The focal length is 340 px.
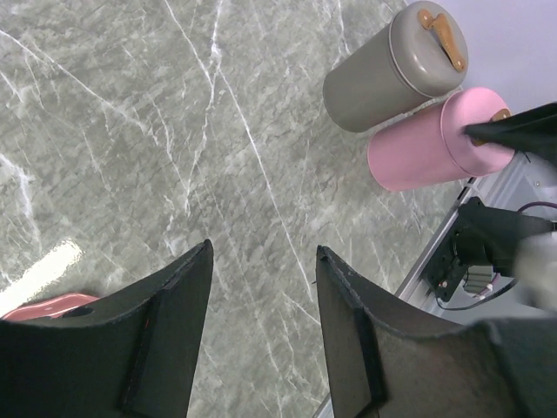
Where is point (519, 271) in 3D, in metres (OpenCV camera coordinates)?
(0.202, 0.050, 0.282)

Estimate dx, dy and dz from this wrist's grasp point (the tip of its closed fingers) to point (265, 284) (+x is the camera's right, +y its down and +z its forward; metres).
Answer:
(-0.009, 0.076, 0.286)

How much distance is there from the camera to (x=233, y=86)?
0.443 m

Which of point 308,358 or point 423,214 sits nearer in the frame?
point 308,358

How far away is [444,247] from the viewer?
1.861 feet

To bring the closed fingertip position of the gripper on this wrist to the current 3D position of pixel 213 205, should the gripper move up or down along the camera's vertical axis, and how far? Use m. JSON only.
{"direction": "up", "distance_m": 0.024}

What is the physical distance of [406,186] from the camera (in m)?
0.510

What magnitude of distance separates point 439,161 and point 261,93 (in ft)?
0.810

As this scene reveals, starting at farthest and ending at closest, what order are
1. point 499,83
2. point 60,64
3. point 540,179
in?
point 540,179 → point 499,83 → point 60,64

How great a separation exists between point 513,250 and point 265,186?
0.278m

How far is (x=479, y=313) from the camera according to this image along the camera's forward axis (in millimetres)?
599

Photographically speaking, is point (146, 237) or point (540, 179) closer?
point (146, 237)

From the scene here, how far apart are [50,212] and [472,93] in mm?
480

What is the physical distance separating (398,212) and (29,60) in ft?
1.686

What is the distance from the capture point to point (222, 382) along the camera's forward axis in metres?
0.400

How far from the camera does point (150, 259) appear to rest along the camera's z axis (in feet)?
1.246

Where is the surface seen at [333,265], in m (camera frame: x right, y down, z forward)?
(0.019, 0.018, 0.116)

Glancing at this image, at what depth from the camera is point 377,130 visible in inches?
21.29

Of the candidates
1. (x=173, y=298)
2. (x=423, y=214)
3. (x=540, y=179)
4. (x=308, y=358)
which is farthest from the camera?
(x=540, y=179)

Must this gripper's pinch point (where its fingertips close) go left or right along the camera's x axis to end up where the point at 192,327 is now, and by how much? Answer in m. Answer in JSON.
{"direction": "left", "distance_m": 0.023}

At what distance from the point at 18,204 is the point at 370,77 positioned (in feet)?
1.344

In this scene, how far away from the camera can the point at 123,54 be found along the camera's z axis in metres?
0.389

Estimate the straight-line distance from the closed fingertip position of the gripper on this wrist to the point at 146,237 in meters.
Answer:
0.271

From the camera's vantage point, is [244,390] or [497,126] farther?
[244,390]

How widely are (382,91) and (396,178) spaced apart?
5.54 inches

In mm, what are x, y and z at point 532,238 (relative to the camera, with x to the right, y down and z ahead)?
(226, 24, 299)

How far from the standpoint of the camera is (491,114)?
40.3 centimetres
